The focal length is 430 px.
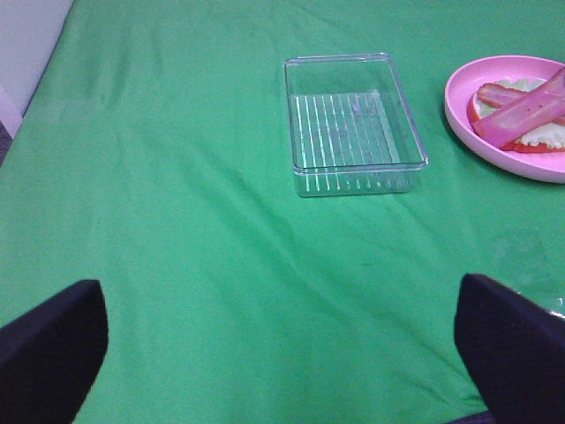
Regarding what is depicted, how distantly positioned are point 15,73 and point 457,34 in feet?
2.009

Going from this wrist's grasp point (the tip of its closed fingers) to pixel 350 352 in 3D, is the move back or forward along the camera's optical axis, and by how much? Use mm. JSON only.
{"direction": "forward", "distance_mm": 236}

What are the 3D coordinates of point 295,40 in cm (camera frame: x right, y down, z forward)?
(2.2, -22.8, 65.5)

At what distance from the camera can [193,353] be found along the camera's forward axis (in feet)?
1.175

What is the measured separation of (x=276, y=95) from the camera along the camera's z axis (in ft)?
1.874

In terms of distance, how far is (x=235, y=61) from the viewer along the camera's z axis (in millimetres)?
622

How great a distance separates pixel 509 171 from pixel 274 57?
344 millimetres

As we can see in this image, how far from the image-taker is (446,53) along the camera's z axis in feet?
2.060

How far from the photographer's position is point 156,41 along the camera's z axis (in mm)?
657

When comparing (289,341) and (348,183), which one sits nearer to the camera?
(289,341)

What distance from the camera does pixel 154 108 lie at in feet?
1.826

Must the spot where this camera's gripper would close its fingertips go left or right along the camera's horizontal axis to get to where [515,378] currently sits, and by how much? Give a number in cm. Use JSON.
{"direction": "right", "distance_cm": 5.1}

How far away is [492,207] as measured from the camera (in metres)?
0.451

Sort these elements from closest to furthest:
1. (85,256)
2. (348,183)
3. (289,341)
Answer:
(289,341) → (85,256) → (348,183)

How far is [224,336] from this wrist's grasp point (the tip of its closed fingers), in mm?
266

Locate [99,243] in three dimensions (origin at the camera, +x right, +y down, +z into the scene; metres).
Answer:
(-0.177, 0.049, 0.427)

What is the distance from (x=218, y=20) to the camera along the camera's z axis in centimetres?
69.2

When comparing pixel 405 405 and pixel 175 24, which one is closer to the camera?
pixel 405 405

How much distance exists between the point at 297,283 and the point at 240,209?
103mm

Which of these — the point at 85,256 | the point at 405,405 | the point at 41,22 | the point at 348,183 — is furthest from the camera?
the point at 41,22

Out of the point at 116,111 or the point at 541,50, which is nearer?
the point at 116,111

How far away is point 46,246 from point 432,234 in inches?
14.81

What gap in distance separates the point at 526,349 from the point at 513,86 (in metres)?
0.535

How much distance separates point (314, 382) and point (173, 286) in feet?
0.489

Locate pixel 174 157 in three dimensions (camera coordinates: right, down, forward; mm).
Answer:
(-122, -40, 500)

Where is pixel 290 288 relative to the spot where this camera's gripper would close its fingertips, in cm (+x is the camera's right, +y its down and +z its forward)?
(0.8, 5.5, 27.3)

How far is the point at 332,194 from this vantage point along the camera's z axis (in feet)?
1.513
